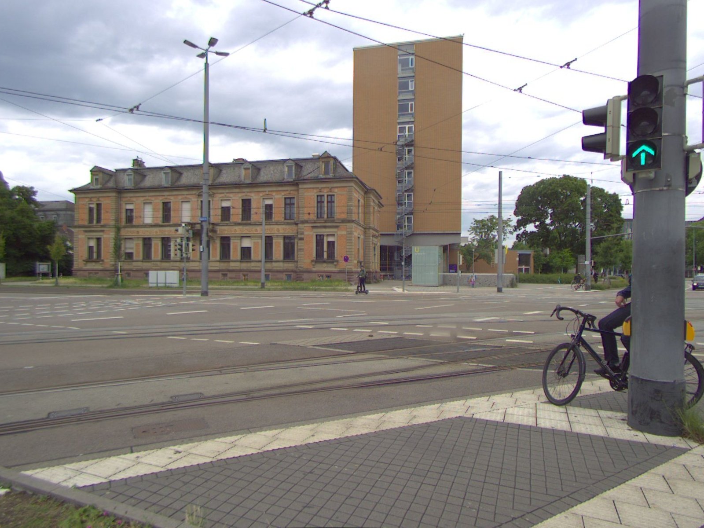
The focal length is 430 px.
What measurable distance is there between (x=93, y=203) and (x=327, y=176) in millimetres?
29934

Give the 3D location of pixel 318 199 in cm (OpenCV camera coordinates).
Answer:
(-363, -670, 4646)

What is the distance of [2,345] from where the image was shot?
306 inches

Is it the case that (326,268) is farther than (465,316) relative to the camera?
Yes

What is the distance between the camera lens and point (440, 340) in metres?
9.21

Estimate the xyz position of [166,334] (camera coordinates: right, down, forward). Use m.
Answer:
(-4.13, 1.50, 9.46)

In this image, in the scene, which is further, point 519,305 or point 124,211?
point 124,211

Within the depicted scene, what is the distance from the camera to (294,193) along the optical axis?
47.6m

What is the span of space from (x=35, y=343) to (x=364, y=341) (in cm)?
638

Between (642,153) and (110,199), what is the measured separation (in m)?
57.6

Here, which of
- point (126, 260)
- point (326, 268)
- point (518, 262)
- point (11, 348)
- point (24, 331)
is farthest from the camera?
point (518, 262)

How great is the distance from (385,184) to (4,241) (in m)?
54.3

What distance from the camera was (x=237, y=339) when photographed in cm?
886

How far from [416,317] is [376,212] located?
51907mm

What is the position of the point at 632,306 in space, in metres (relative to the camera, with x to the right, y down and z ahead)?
(2.67, 0.39, 4.25)

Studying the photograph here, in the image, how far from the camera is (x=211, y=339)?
879 centimetres

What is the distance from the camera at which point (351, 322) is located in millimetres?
11993

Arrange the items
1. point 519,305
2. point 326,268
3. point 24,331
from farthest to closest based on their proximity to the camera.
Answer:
point 326,268, point 519,305, point 24,331

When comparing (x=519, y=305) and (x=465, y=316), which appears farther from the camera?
(x=519, y=305)

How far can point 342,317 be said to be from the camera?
43.5 feet

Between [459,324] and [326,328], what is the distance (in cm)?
380

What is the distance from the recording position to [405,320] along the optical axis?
42.1ft

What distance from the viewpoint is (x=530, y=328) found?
36.8ft
